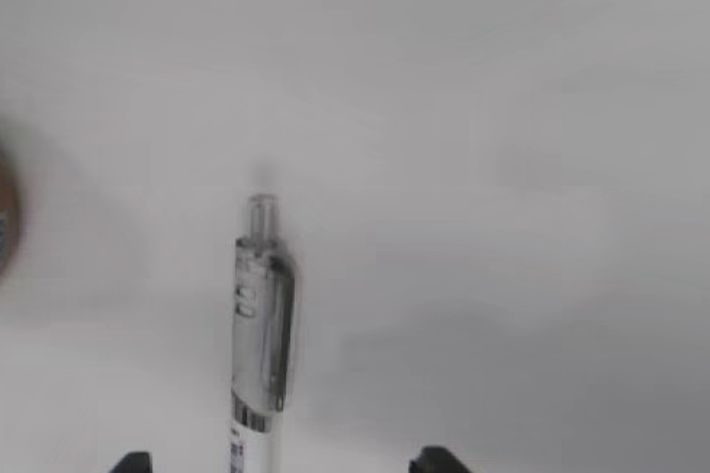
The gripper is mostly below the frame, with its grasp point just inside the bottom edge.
Prompt: gap between jaw tips and the white pen?
Response: roughly 71 millimetres

